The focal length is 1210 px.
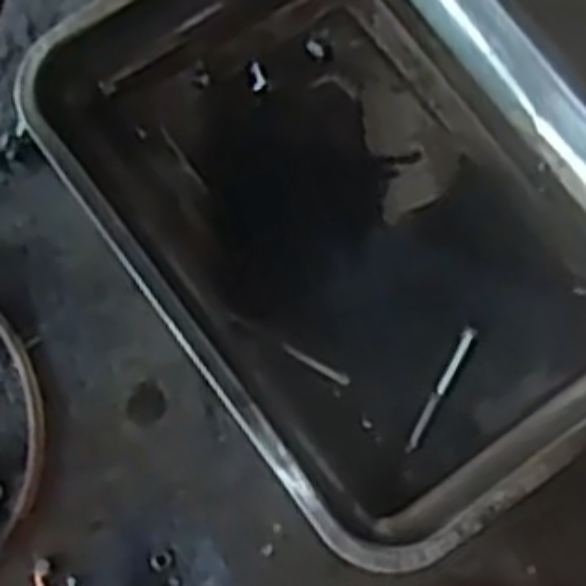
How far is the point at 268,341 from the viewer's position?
0.65 m

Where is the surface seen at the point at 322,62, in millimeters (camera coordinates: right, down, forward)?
(17, -131, 700)

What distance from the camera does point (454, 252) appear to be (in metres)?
0.67

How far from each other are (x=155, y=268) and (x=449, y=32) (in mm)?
219

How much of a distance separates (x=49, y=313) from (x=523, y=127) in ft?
0.92

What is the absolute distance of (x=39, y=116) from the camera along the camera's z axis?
65.1 cm

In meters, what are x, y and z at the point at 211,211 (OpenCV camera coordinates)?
(-0.045, -0.045, 0.671)

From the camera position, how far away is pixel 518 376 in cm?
64.5

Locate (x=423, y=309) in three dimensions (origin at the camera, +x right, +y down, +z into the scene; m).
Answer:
(0.071, 0.009, 0.661)

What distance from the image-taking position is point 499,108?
2.253 feet

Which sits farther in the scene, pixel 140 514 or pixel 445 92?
pixel 445 92

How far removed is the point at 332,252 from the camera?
2.206 ft

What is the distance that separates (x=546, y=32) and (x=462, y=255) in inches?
5.73

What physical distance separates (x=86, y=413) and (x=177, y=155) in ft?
0.50

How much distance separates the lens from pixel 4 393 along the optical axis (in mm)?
640

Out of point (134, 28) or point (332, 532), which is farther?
point (134, 28)

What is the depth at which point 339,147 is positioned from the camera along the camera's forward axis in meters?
0.69

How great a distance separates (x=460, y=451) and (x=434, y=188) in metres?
0.15

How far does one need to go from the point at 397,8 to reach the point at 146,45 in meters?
0.14

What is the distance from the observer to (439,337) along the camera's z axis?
654 millimetres
